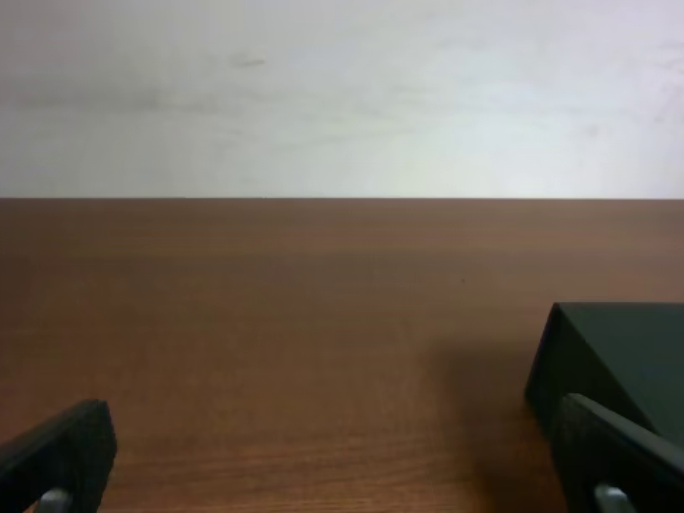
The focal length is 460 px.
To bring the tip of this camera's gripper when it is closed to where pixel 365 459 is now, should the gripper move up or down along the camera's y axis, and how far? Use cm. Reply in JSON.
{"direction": "down", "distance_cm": 9.3}

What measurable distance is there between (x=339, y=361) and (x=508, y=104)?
1.388ft

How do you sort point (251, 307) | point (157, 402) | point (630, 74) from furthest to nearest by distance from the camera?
point (630, 74) → point (251, 307) → point (157, 402)

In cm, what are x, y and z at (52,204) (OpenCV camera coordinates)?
(-36.8, -6.6, 57.9)

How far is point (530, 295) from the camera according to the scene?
45.9 centimetres

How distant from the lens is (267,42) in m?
0.535

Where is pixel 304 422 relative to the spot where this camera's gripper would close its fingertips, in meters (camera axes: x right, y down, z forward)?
(-0.024, 0.078, 0.217)

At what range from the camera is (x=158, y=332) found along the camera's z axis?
385mm

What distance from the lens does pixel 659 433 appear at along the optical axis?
214mm

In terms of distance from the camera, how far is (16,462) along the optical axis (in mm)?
67

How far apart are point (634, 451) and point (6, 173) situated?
0.702 m

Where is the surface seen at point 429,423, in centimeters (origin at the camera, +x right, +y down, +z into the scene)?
(6.0, 11.5, 31.6)

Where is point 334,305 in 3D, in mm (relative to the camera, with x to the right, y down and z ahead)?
(-7, 46, 432)

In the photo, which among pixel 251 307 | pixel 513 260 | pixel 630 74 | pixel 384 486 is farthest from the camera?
pixel 630 74

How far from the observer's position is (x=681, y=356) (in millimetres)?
263

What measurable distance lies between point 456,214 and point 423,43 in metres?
0.216

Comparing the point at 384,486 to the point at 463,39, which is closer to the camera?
the point at 384,486

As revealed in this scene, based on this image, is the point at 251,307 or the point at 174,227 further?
the point at 174,227

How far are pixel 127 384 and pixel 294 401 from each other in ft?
0.405

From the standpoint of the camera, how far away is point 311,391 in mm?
337

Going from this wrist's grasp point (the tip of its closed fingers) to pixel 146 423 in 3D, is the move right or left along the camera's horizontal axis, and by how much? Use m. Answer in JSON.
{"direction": "left", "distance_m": 0.128}

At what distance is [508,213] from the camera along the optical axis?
0.630 metres

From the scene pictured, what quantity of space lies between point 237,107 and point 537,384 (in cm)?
45.4

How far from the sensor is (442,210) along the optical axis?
0.626 m

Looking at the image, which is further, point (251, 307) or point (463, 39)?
point (463, 39)

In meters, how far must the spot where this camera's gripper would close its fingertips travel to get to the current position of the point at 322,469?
0.210

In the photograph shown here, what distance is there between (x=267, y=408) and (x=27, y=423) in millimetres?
157
